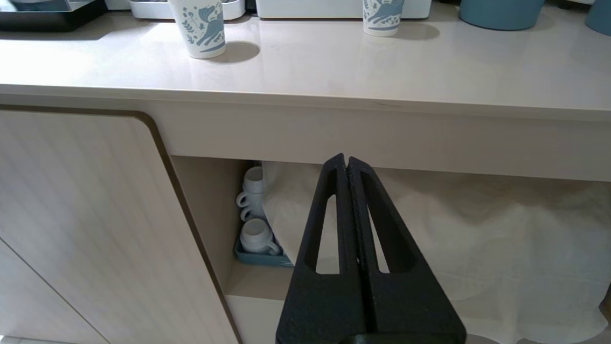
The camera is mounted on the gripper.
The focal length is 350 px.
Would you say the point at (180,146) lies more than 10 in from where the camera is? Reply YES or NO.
YES

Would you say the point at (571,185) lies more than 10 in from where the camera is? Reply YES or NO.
YES

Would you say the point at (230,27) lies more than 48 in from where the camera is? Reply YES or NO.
NO

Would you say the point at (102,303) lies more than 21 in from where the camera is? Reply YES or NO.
YES

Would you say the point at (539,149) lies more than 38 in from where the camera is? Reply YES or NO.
NO

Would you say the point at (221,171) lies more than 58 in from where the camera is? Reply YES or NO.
NO

